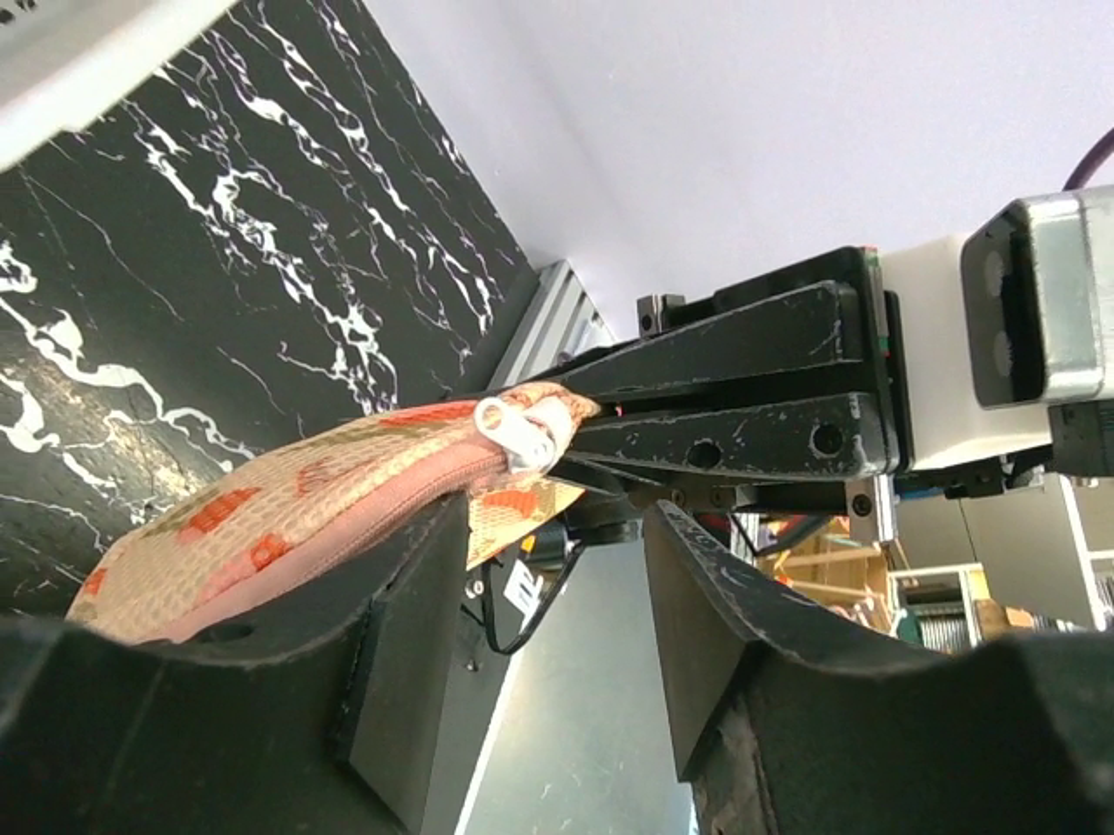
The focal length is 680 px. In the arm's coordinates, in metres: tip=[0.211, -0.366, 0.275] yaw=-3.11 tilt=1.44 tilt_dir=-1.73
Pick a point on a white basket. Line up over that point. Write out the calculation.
White basket: at (75, 56)
Where the gripper would land: (41, 626)
Offset right in the picture ≈ -0.085 m, ignoring height (the point only appears right of the landing spot because of the viewpoint)
Offset up in the picture ≈ 0.180 m
Picture right, in the arm's axes = (cos(yaw), sin(yaw)) = (cos(-3.11), sin(-3.11)) = (-1.000, -0.032)
Picture up, in the arm's axes = (-sin(yaw), cos(yaw)) = (0.032, -1.000)
Move = offset right * picture right + offset up * picture up = -0.085 * (-1.000, -0.032) + 0.180 * (0.032, -1.000) = (0.091, -0.177) m
New position = tip + move = (0.211, -0.366) + (0.091, -0.177) = (0.302, -0.543) m
Length of the move = sqrt(0.091^2 + (-0.177)^2) = 0.199 m
Already lined up (within 0.02 m)? 0.199 >= 0.02, so no
